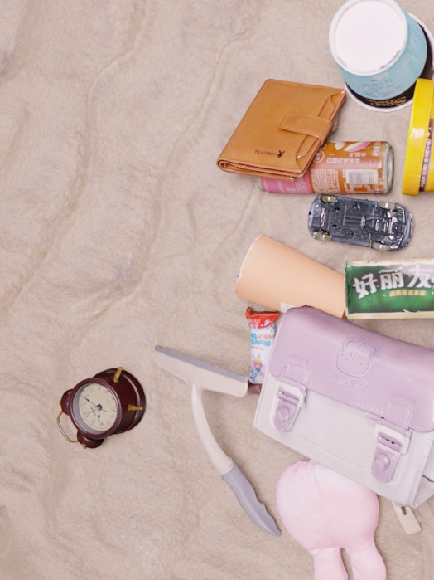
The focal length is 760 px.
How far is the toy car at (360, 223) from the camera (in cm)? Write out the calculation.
Opposite edges: (308, 217), (412, 229)
Physical size ≈ 11.7 cm
Size in the image = sqrt((412 - 308)^2 + (229 - 217)^2) = 105 px
Distance from the camera = focal length * physical size / size in the image = 760 * 11.7 / 105 = 84.7 cm
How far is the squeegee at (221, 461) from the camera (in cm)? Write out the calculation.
Opposite edges: (175, 350), (278, 535)
Physical size ≈ 24.0 cm
Size in the image = sqrt((278 - 175)^2 + (535 - 350)^2) = 212 px
Distance from the camera = focal length * physical size / size in the image = 760 * 24.0 / 212 = 86.0 cm
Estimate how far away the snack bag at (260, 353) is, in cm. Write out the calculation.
Opposite edges: (270, 310), (249, 392)
Physical size ≈ 9.8 cm
Size in the image = sqrt((270 - 249)^2 + (392 - 310)^2) = 85 px
Distance from the camera = focal length * physical size / size in the image = 760 * 9.8 / 85 = 87.6 cm
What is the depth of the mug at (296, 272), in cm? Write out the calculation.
Opposite edges: (241, 264), (346, 307)
Physical size ≈ 12.7 cm
Size in the image = sqrt((346 - 241)^2 + (307 - 264)^2) = 113 px
Distance from the camera = focal length * physical size / size in the image = 760 * 12.7 / 113 = 85.4 cm
